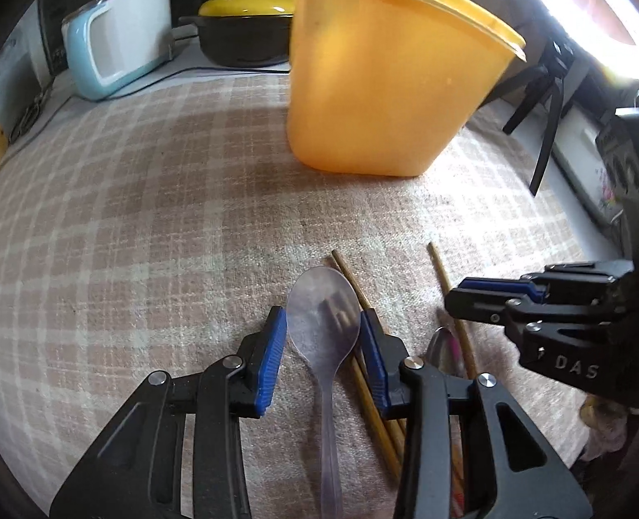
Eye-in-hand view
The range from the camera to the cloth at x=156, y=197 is 142 millimetres.
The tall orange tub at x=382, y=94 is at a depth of 109 millimetres.
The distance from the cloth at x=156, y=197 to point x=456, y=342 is 211 millimetres.
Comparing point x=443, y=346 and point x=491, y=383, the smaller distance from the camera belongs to point x=491, y=383.
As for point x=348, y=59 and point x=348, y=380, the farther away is point x=348, y=380.
